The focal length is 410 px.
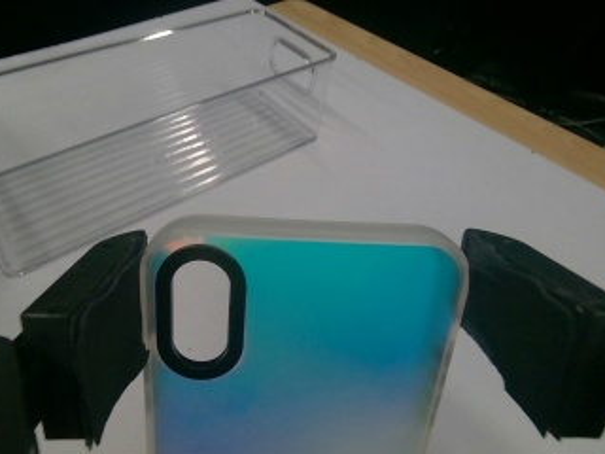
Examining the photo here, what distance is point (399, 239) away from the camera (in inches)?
3.11

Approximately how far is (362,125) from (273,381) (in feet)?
1.047

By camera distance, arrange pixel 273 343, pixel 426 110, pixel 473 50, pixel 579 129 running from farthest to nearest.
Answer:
1. pixel 473 50
2. pixel 579 129
3. pixel 426 110
4. pixel 273 343

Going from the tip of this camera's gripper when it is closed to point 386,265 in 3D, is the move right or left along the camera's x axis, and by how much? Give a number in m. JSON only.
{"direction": "right", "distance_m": 0.017}

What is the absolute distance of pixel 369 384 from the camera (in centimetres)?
8.6

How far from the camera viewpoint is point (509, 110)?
457 mm

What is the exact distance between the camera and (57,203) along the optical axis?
268 mm

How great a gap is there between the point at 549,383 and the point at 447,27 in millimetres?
1693

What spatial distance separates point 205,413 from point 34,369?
37mm

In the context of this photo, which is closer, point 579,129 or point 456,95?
point 456,95

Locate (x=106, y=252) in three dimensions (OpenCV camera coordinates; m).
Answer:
(-0.038, 0.005, 0.077)

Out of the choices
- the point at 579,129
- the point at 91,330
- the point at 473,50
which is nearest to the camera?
the point at 91,330

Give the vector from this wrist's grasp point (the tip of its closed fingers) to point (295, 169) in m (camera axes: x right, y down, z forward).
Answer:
(-0.004, -0.052, 0.210)

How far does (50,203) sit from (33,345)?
25.1cm

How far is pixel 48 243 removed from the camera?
246 millimetres

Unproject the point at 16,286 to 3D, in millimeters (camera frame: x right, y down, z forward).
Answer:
(-168, 35, 225)

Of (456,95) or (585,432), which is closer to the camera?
(585,432)

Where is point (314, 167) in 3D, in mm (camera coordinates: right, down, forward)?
(9, -47, 328)

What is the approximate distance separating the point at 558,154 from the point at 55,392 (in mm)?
461

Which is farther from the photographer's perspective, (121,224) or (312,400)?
(121,224)

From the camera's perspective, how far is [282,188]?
307 millimetres

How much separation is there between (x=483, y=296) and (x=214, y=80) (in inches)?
14.34

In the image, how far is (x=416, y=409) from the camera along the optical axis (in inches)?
3.53

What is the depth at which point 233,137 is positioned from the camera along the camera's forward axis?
0.337 m

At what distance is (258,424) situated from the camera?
86 mm

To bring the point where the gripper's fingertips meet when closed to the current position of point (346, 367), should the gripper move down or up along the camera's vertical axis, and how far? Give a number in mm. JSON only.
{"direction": "down", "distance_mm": 22}

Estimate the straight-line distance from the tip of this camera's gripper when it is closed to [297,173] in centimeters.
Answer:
21.4
